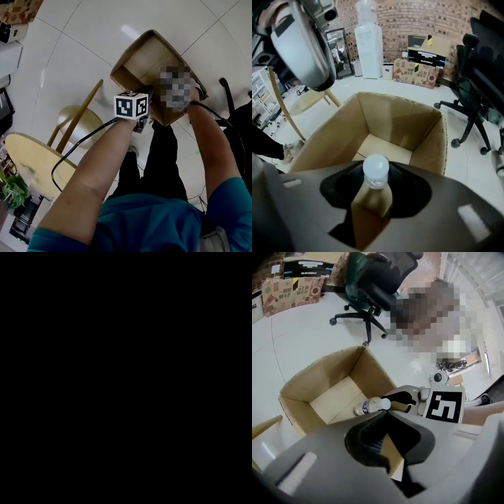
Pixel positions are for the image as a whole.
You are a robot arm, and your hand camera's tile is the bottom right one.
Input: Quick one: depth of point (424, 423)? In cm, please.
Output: Approx. 6.4cm
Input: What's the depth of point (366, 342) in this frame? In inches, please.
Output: Approx. 38.2in
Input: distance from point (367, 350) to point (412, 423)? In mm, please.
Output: Approx. 314mm
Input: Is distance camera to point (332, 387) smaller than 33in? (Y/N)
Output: Y
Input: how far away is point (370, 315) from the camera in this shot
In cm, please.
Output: Approx. 85.1cm
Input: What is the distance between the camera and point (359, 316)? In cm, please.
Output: Approx. 85.7cm
